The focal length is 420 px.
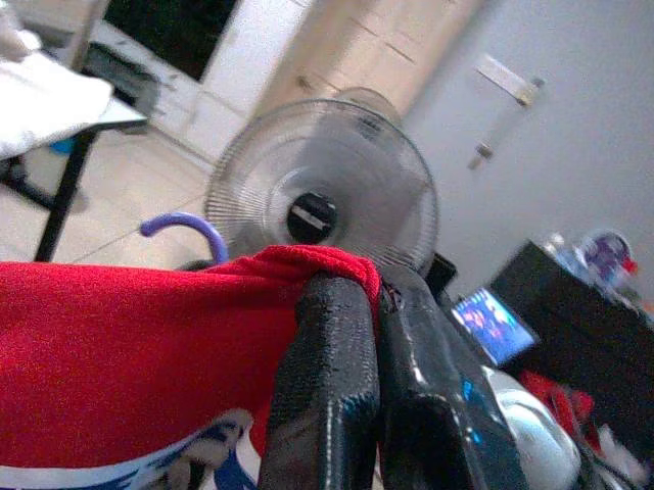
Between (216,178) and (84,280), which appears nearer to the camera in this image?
(84,280)

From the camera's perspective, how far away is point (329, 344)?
6.3 centimetres

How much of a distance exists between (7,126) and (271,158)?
0.391 metres

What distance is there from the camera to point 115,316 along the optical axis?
0.350 ft

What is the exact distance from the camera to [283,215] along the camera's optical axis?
31.30 inches

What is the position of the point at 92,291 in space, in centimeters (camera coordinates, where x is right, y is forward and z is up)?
(-6.2, 10.8, -1.2)

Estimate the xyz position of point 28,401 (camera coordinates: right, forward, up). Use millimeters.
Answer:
(-84, 116, -43)

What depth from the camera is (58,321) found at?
0.111 meters

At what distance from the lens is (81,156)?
79.9 centimetres

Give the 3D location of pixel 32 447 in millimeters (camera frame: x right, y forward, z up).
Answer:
(-88, 122, -59)

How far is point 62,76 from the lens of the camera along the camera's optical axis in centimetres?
81.5

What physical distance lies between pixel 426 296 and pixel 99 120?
88.1 centimetres

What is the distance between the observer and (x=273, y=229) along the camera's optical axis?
31.41 inches

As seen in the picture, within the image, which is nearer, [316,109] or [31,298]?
[31,298]

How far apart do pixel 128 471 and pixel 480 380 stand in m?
0.120

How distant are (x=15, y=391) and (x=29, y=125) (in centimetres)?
58.0

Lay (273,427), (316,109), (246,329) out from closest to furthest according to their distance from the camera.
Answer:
(273,427) → (246,329) → (316,109)

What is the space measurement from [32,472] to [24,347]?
1.80 inches

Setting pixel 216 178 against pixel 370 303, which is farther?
pixel 216 178

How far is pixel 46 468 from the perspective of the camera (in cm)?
12.7

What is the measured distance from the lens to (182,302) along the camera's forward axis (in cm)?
10.3

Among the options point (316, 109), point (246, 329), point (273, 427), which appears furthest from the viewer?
point (316, 109)

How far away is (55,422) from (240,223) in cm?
70.3
